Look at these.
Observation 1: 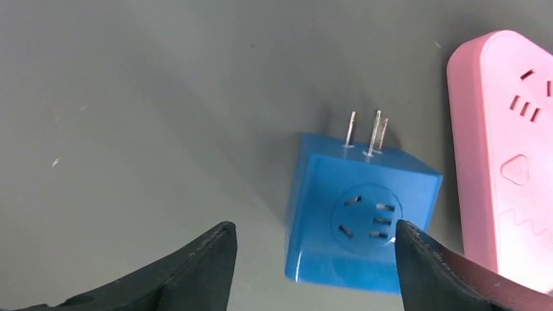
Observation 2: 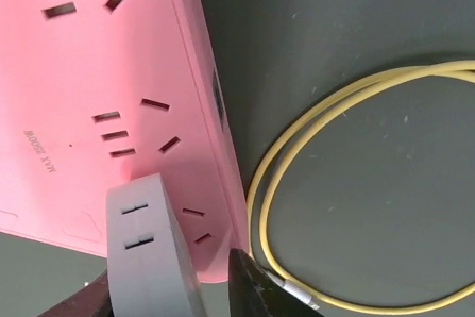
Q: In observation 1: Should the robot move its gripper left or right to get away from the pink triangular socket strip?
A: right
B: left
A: B
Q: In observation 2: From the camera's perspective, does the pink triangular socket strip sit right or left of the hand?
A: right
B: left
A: B
